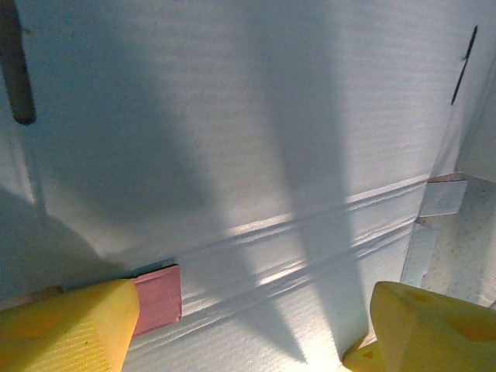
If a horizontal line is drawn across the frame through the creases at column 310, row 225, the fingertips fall below it.
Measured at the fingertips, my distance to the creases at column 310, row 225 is 5 centimeters.
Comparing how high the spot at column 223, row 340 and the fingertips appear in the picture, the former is lower.
